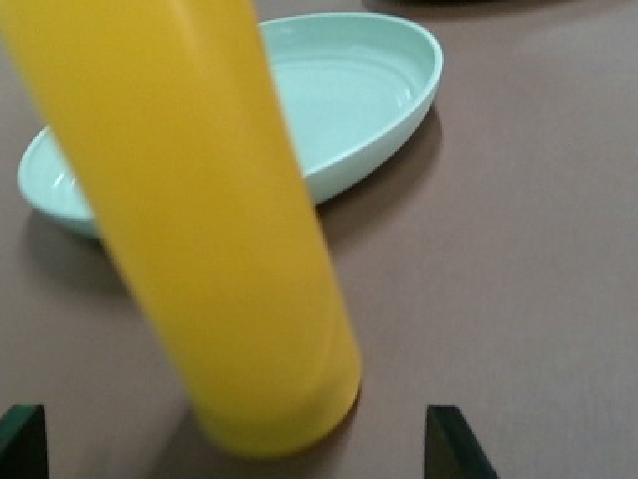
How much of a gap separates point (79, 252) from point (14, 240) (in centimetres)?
4.4

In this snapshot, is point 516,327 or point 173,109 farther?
point 516,327

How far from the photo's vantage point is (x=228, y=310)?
13.2 centimetres

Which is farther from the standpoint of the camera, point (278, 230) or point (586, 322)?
point (586, 322)

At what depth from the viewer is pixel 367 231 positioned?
229 millimetres

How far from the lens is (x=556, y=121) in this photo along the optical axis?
26.0 centimetres

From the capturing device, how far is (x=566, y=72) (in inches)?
11.43

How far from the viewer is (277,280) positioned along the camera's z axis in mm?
136

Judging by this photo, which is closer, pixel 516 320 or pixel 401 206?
pixel 516 320

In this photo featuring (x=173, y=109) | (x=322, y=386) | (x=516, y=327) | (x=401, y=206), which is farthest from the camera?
(x=401, y=206)

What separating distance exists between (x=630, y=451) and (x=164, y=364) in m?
0.126

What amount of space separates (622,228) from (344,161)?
0.089m

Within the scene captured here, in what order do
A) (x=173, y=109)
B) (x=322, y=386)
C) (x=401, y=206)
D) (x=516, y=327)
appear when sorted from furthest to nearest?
(x=401, y=206) → (x=516, y=327) → (x=322, y=386) → (x=173, y=109)

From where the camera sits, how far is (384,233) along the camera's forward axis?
0.227 meters

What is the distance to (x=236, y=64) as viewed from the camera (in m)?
0.114

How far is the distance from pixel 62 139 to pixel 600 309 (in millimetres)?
143

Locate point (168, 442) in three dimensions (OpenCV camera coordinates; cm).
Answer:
(-4.0, 5.4, 17.5)

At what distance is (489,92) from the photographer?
11.51 inches

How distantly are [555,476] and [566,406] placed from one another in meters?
0.019

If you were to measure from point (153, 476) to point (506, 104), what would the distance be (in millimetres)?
205

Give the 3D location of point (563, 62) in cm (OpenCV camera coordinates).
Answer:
(11.3, -8.2, 30.0)

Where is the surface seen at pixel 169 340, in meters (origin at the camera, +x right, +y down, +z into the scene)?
(-0.031, 0.021, 0.137)

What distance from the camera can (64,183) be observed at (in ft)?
0.924
